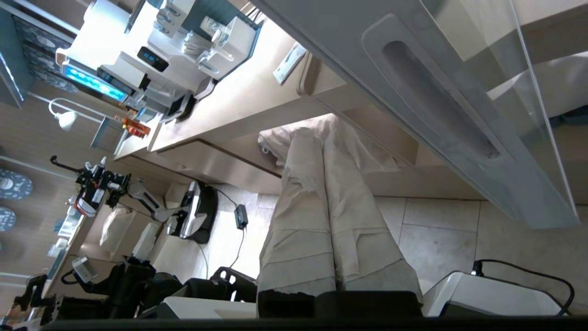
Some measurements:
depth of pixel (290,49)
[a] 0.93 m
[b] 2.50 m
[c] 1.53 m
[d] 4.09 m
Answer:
a
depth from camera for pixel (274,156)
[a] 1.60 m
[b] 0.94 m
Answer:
a
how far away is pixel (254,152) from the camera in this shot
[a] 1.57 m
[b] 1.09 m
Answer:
a
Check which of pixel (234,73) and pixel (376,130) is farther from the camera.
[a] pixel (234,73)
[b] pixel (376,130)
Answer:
a
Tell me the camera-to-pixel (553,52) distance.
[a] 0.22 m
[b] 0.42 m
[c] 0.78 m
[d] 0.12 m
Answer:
b
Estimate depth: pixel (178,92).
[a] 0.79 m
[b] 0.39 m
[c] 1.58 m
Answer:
c
